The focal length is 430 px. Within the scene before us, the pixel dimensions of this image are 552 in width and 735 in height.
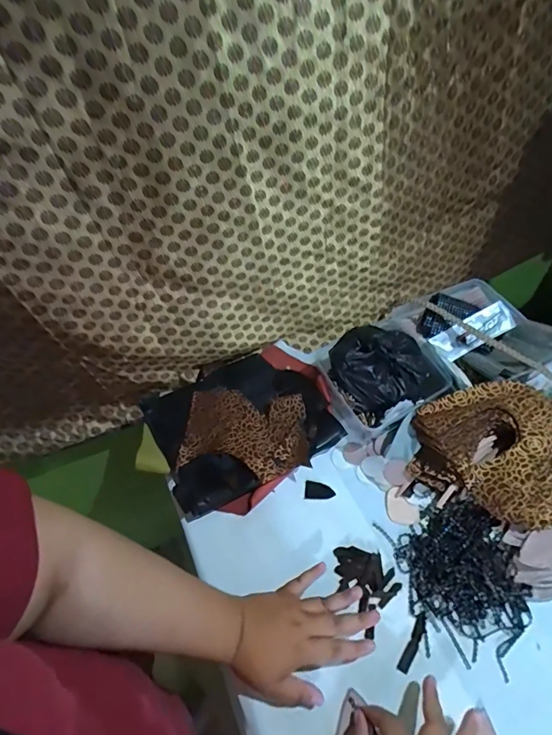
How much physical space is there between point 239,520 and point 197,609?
169mm

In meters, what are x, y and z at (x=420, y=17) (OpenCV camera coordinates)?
(0.147, -0.355, 0.432)

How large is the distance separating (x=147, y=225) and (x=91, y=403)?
36.1 cm

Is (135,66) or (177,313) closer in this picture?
(135,66)

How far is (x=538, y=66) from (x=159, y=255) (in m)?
0.542

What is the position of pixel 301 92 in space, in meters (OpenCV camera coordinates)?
(0.026, -0.287, 0.445)

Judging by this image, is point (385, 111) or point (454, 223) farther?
point (454, 223)

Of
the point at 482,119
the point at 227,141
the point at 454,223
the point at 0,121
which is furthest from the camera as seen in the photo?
the point at 454,223

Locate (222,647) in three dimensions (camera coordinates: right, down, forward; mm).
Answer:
(-55, 291, 444)

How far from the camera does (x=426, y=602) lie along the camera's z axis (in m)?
0.521

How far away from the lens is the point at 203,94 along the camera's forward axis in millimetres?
412

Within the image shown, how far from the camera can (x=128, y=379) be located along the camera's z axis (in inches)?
26.89

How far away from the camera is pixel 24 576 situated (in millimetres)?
276

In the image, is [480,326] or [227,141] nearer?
[227,141]

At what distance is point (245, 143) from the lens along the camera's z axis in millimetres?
465

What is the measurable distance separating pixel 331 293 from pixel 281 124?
0.305 metres

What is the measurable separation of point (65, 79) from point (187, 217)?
17.7 centimetres

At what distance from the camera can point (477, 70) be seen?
51.1 centimetres

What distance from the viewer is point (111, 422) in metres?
0.757

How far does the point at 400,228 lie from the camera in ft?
2.153

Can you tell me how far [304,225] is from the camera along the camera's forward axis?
58.8 cm

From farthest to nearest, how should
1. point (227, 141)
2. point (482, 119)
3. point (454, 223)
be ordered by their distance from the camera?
1. point (454, 223)
2. point (482, 119)
3. point (227, 141)

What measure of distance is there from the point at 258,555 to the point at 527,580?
330 mm
